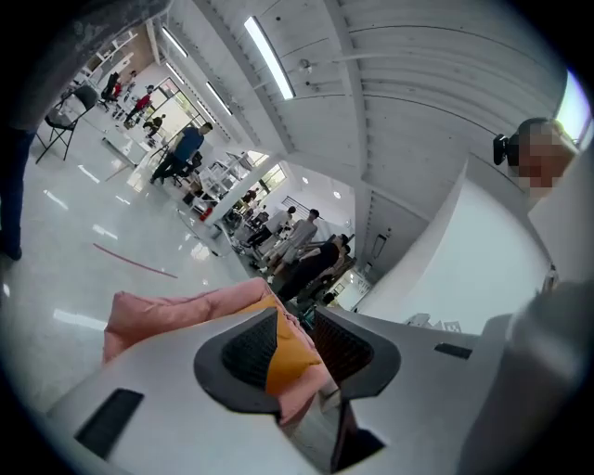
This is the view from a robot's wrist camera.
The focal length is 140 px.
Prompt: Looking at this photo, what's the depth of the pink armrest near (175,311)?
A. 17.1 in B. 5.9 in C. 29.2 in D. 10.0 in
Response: A.

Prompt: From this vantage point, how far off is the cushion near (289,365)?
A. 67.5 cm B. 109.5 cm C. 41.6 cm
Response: C.

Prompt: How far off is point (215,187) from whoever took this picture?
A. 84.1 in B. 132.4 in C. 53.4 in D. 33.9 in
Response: B.

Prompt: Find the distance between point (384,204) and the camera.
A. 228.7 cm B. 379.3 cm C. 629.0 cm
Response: A.

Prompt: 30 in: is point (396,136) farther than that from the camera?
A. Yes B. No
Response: A.

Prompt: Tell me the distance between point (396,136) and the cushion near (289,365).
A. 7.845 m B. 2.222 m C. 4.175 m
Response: B.

